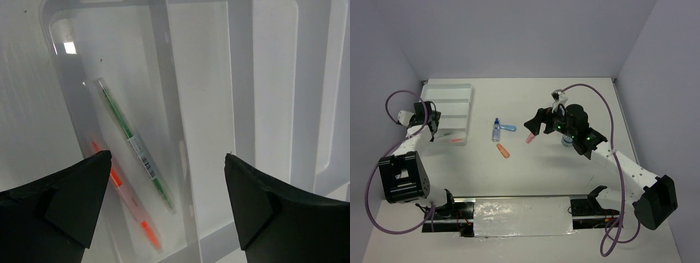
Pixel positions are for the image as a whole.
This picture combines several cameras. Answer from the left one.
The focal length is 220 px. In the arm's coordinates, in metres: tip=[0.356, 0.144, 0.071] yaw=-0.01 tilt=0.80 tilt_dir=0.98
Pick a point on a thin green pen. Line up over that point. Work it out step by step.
Thin green pen: pixel (134, 145)
Going straight down, the gripper lands at: (139, 139)
Error right in the image ≈ -0.005 m
Error up in the image ≈ -0.005 m
Image right, in the arm's axes = (cos(yaw), sin(yaw)) = (cos(-0.01), sin(-0.01)) = (1.000, -0.010)
Image up, in the arm's axes = (-sin(yaw), cos(yaw)) = (0.010, 1.000)
Move = error right × image right + error up × image up = -0.005 × (1.000, -0.010) + (-0.005) × (0.010, 1.000) = (-0.005, -0.005) m
Goal = tip + move = (0.356, 0.144) + (-0.005, -0.005) = (0.351, 0.139) m
Distance to move = √((-0.005)² + (-0.005)²) = 0.007 m
Lined up to begin with (within 0.02 m)? 0.007 < 0.02, so yes
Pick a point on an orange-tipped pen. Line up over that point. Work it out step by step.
Orange-tipped pen: pixel (128, 200)
Going straight down, the gripper lands at: (139, 139)
Error right in the image ≈ -0.012 m
Error up in the image ≈ -0.059 m
Image right, in the arm's axes = (cos(yaw), sin(yaw)) = (cos(-0.01), sin(-0.01)) = (1.000, -0.010)
Image up, in the arm's axes = (-sin(yaw), cos(yaw)) = (0.010, 1.000)
Move = error right × image right + error up × image up = -0.012 × (1.000, -0.010) + (-0.059) × (0.010, 1.000) = (-0.013, -0.059) m
Goal = tip + move = (0.356, 0.144) + (-0.013, -0.059) = (0.343, 0.085) m
Distance to move = √((-0.013)² + (-0.059)²) = 0.060 m
Lined up to begin with (within 0.02 m)? 0.060 ≥ 0.02, so no
